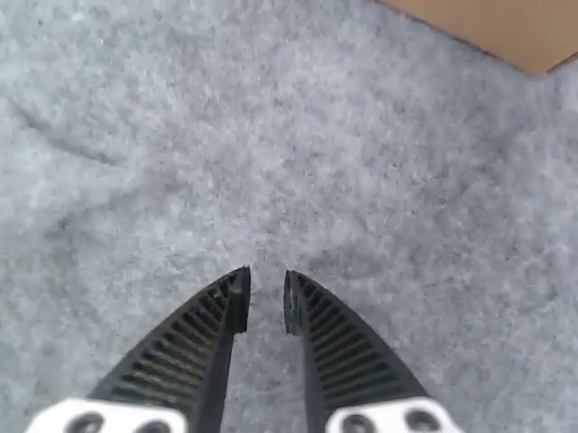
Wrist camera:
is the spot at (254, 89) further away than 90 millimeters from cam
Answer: Yes.
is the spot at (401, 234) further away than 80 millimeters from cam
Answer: Yes.
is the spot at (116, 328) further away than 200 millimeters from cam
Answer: No.
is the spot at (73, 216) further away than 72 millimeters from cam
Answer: Yes.
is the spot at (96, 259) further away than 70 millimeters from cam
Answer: Yes.
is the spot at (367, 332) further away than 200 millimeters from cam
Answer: No.
